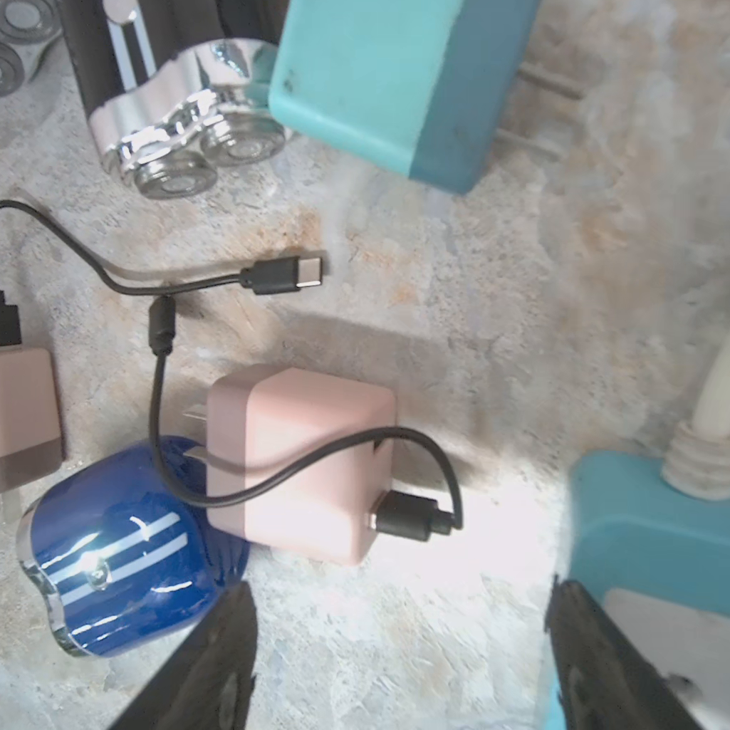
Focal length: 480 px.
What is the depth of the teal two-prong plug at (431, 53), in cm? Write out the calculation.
True span ≈ 4.5 cm
Opposite edges: (289, 5), (511, 81)
Span in the image = √((511 − 289)² + (81 − 5)²) = 235 px
Distance from the camera = focal length × true span / span in the image = 480 × 4.5 / 235 = 9.2 cm
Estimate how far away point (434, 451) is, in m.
0.124
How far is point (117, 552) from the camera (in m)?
0.141
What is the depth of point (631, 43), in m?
0.106
